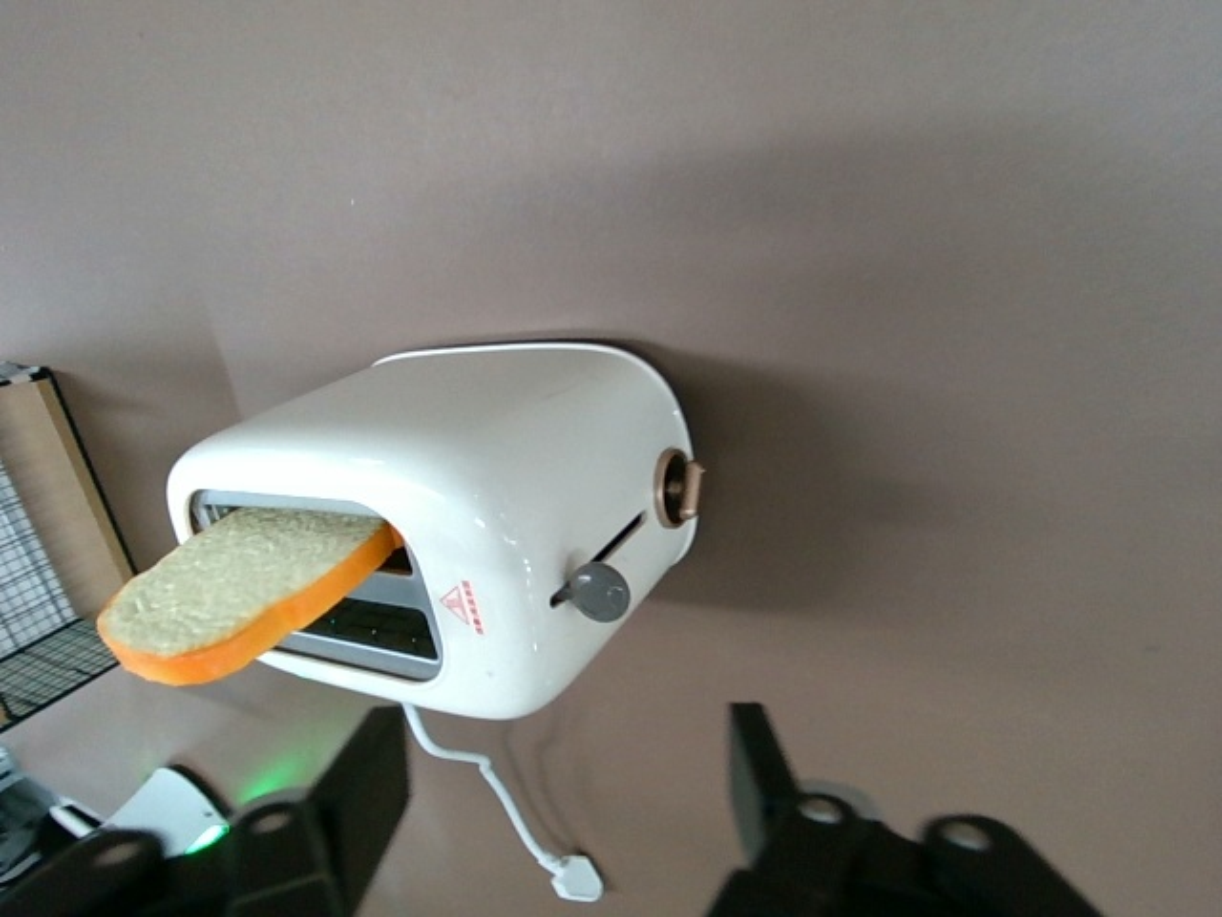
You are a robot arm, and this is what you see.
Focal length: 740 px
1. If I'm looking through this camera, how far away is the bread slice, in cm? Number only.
29.2
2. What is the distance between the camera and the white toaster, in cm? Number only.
28.2
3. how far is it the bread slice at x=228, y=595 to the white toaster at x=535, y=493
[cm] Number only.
13.1
